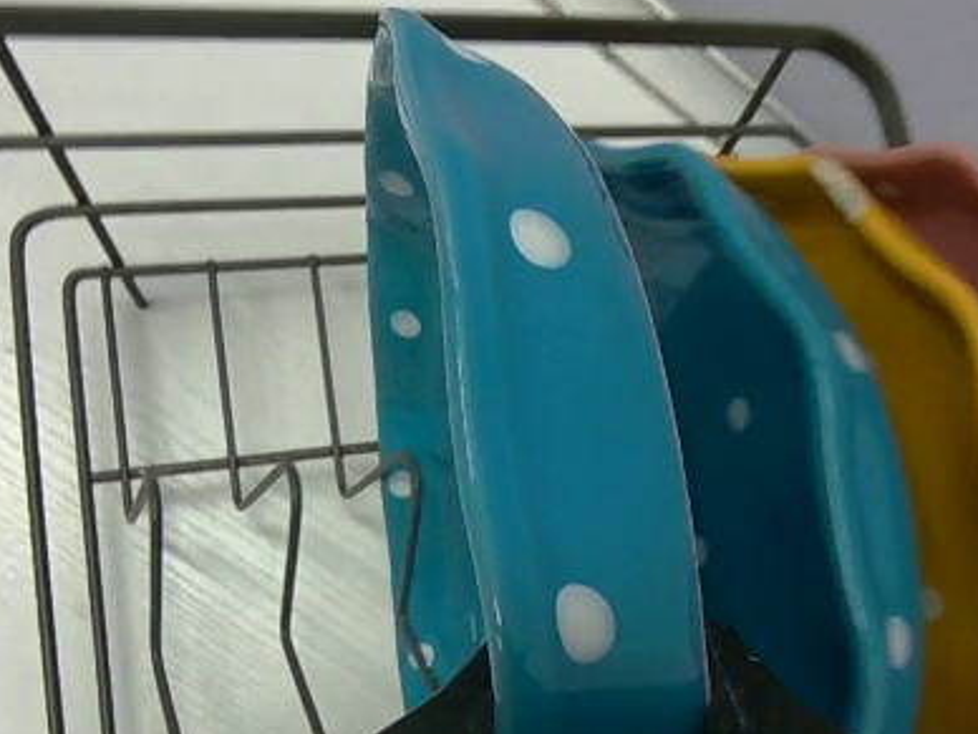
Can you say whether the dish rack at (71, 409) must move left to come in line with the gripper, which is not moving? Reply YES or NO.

NO

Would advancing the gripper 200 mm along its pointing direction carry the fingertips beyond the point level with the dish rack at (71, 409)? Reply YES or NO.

YES

